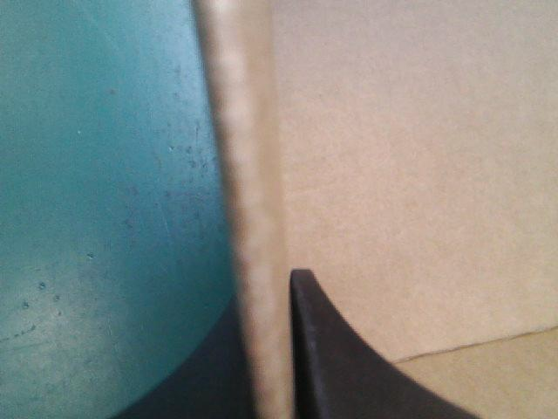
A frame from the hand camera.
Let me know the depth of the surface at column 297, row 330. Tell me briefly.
9.0 cm from the camera.
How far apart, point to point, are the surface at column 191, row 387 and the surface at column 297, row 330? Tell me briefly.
Straight line: 3.0 cm.
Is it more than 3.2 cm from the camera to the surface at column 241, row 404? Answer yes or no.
yes
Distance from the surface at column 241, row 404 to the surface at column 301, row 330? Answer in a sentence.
The distance is about 2.7 cm.
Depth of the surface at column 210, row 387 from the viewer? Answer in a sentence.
The surface at column 210, row 387 sits about 6.6 cm away.
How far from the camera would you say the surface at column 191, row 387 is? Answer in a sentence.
It's about 6.6 cm away.
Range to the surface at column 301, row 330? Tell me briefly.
Estimated at 8.6 cm.
